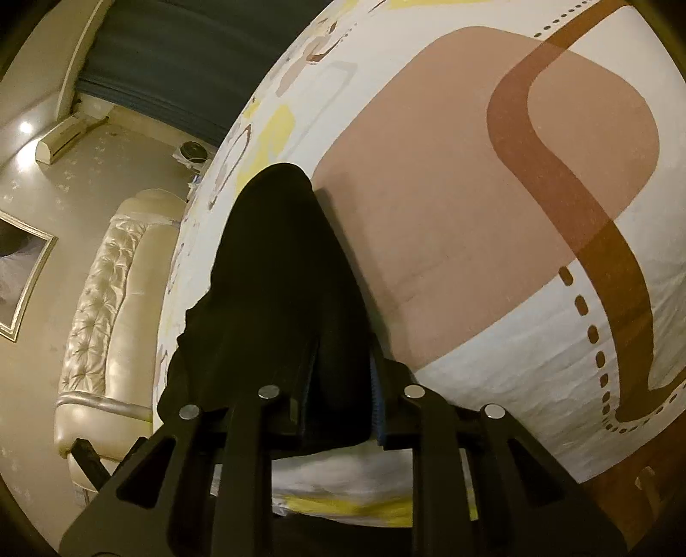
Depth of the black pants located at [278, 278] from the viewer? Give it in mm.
153 mm
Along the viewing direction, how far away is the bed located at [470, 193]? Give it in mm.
92 mm
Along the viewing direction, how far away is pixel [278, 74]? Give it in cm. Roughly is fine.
69 cm
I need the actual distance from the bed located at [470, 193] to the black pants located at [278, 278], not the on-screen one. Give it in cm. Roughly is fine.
11 cm
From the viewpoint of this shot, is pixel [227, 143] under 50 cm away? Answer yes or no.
no
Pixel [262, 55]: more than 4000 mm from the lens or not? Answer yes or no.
no
